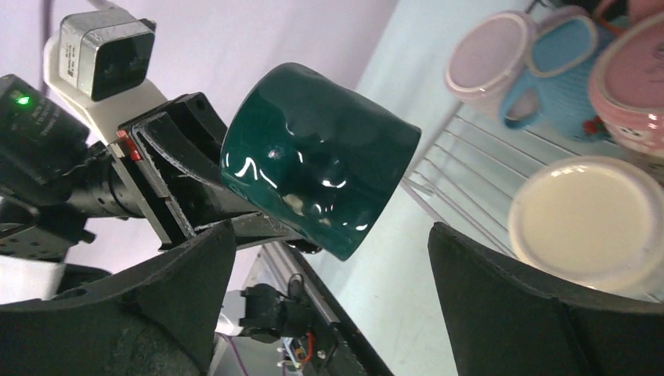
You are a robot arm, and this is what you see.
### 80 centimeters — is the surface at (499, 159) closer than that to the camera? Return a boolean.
True

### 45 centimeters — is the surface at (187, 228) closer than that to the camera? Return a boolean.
True

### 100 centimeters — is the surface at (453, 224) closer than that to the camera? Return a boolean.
True

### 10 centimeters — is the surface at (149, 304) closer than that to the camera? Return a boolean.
True

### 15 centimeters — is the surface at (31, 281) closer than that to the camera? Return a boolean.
False

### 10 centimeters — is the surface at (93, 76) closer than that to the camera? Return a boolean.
False

